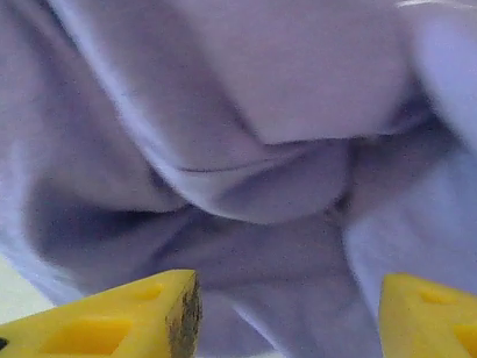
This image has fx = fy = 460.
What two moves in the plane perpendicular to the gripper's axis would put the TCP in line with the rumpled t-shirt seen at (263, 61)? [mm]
left 7 mm, up 36 mm
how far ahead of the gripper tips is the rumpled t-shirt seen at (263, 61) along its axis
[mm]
40 mm
